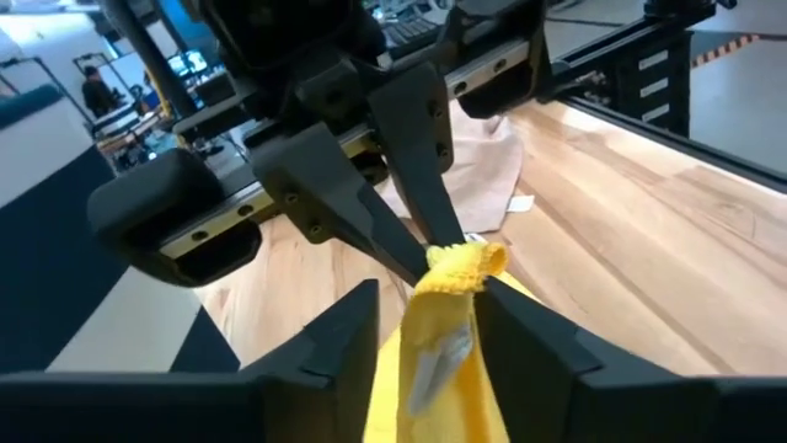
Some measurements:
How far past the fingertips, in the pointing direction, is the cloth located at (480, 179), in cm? 37.6 centimetres
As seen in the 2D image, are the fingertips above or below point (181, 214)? below
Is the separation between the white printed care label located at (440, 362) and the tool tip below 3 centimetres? yes
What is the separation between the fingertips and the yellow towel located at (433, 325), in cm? 0.8 centimetres
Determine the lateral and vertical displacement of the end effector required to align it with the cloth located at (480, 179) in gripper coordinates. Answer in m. right: 0.089 metres, down: 0.056 metres
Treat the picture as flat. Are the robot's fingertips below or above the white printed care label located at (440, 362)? above
